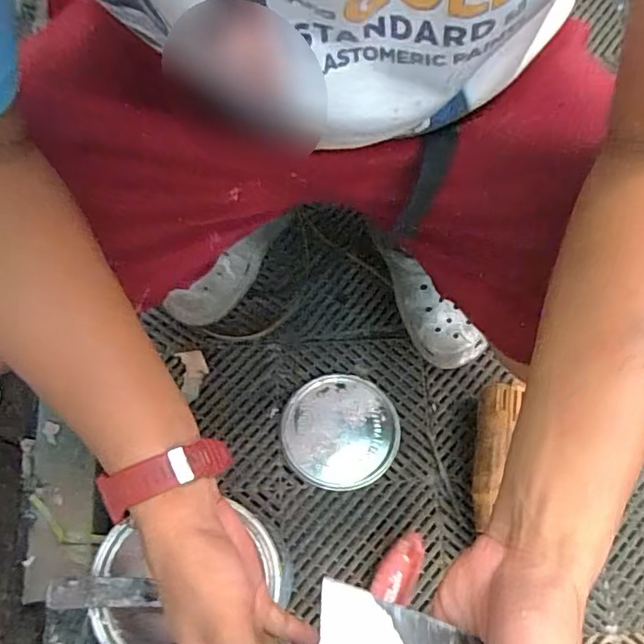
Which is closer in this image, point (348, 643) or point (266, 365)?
point (348, 643)

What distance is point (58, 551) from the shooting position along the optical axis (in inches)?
32.02

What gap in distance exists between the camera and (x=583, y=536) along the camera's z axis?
0.846ft

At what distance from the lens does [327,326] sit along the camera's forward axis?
0.79 m

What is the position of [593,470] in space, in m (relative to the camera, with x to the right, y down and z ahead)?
(0.142, 0.080, 0.271)

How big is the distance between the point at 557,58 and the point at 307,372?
44.2 cm

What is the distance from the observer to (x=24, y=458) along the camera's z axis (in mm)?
832

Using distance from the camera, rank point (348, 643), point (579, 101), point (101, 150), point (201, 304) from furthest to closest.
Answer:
point (201, 304) → point (579, 101) → point (101, 150) → point (348, 643)

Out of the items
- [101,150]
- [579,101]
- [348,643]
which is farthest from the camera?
[579,101]

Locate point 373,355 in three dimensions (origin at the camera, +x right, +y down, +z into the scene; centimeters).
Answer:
(7.4, 5.8, 76.9)

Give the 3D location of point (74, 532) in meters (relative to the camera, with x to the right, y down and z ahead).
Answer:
(-0.373, 0.327, 0.798)

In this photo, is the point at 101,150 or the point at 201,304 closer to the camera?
the point at 101,150

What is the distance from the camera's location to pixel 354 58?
34.7 cm

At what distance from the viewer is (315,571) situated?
25.12 inches

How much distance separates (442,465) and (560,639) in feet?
1.59

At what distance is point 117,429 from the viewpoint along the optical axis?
1.024ft

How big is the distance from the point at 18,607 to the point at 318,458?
0.50 metres

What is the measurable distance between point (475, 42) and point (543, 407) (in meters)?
0.19

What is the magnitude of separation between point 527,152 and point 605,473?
30.1 centimetres

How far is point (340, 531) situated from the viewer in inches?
26.02

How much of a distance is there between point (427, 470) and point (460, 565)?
42.7cm

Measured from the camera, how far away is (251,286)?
31.82 inches
